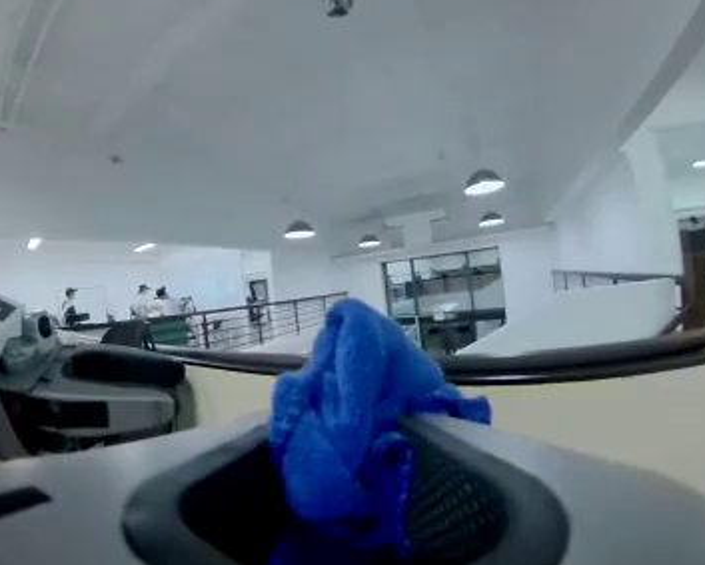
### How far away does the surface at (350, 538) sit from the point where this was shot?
82 millimetres.

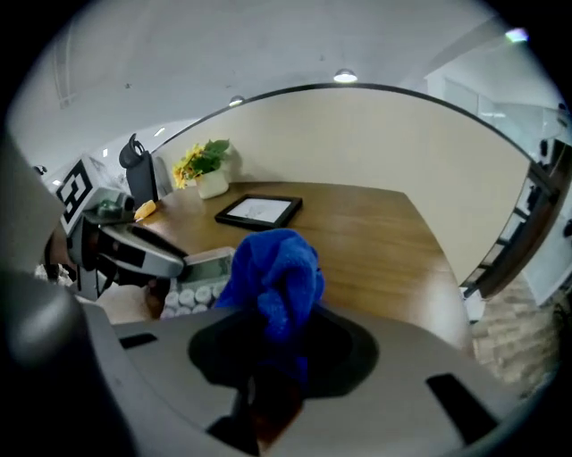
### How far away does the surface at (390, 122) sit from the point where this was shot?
220 millimetres.

